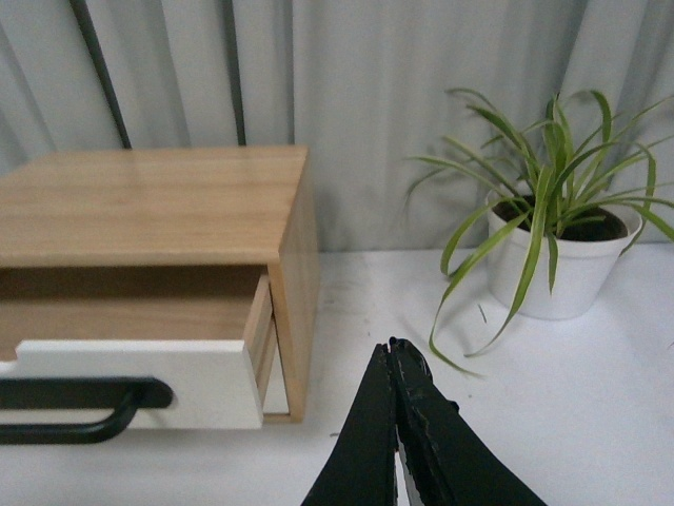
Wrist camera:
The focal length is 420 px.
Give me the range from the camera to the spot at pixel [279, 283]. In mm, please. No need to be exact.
roughly 323 millimeters

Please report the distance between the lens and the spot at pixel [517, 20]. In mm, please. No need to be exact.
roughly 494 millimeters

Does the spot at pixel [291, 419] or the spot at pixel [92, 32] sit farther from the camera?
the spot at pixel [92, 32]

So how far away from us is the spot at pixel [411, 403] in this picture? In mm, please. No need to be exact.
roughly 78 millimeters

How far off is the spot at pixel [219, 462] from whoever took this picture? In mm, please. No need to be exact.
roughly 390 millimeters

